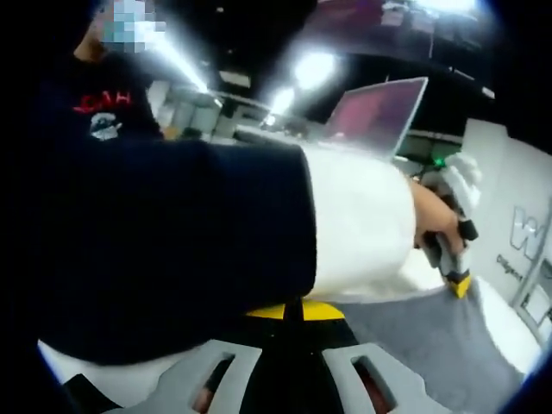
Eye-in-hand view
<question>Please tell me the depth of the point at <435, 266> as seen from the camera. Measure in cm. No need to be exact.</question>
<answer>17 cm.</answer>
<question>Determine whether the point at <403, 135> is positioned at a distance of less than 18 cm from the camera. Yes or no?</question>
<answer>No.</answer>
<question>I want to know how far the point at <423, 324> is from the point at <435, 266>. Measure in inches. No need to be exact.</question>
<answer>3 in.</answer>
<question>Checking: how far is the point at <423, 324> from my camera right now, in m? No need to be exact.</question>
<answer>0.15 m.</answer>
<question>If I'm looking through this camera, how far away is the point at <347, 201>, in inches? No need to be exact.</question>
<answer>3 in.</answer>
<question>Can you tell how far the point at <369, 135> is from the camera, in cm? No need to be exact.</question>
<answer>33 cm.</answer>
